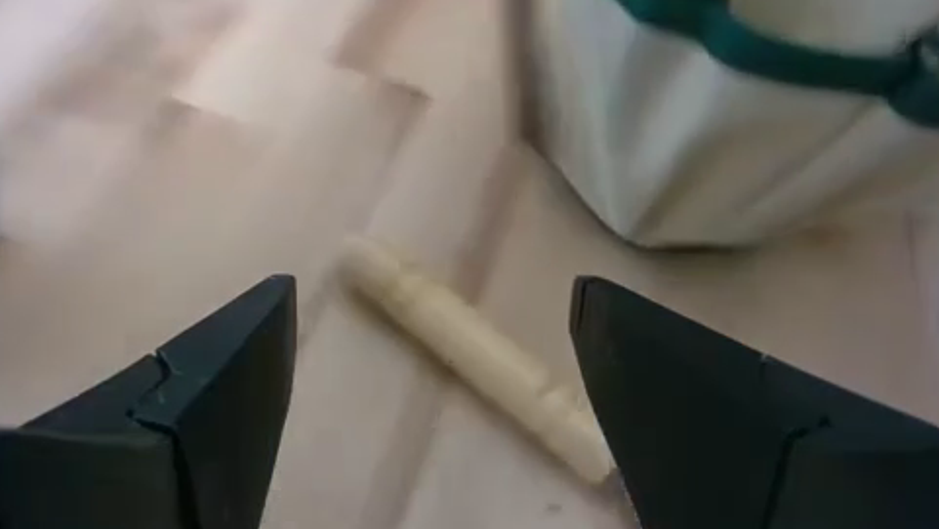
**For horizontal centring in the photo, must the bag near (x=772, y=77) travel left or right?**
left

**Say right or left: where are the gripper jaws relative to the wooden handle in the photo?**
left

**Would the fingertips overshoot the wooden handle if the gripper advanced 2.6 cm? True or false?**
false

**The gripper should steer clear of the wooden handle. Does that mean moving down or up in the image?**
up

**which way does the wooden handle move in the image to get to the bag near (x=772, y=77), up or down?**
up

